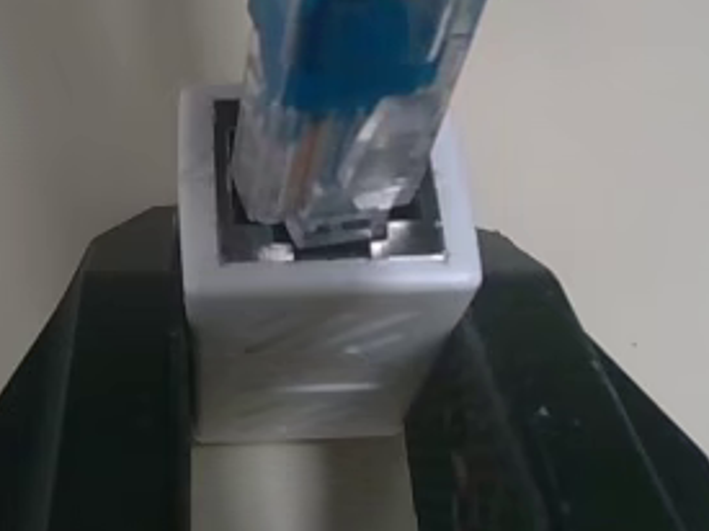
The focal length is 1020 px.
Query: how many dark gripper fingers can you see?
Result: there are two dark fingers.
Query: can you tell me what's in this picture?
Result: a close-up of a clear plug with a blue part inside, at the opening of a white block held between two dark gripper fingers, with a pale surface behind.
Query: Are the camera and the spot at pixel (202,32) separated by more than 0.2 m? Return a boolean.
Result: false
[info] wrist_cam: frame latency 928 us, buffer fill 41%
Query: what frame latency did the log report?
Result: 928 us
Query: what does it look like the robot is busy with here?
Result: it seems to be lining up a network plug with a socket, either putting it in or taking it out.
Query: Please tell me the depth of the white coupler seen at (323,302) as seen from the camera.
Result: 0.073 m from the camera.
